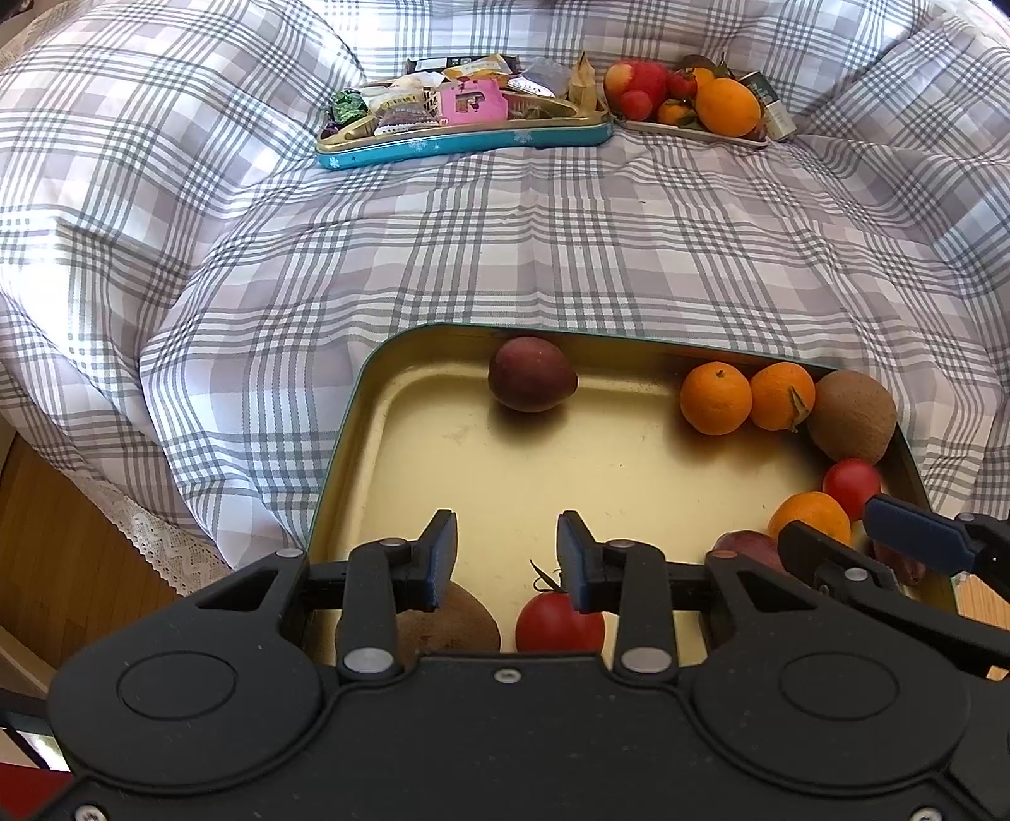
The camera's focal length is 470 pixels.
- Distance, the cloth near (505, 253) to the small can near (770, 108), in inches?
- Roughly 17.2 inches
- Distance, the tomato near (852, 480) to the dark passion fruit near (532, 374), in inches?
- Roughly 7.0 inches
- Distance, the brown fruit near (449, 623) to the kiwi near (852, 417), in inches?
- Roughly 8.9 inches
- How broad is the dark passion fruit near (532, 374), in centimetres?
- Roughly 3.9 centimetres
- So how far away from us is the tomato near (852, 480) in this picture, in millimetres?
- Roughly 196 millimetres
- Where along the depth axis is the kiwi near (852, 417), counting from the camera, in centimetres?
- Roughly 20.9 centimetres
